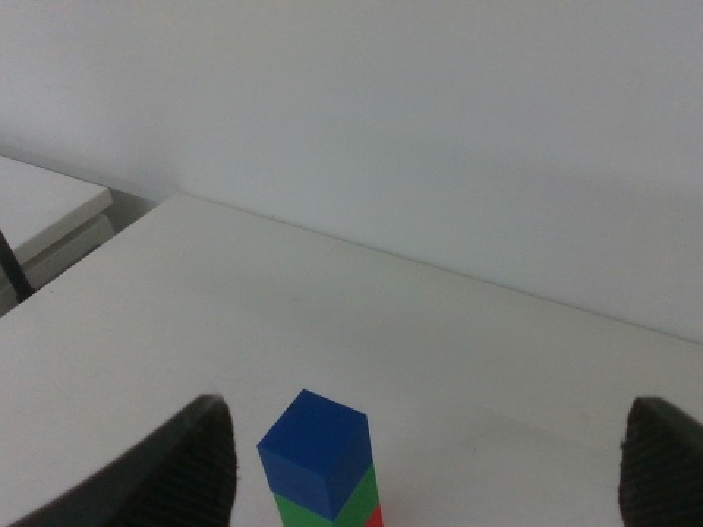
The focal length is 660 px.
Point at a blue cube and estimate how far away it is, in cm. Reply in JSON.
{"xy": [311, 442], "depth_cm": 38.9}
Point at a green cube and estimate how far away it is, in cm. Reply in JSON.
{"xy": [353, 504], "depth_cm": 41.6}
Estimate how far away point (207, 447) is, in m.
0.101
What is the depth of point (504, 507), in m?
0.532
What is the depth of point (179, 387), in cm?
62.8
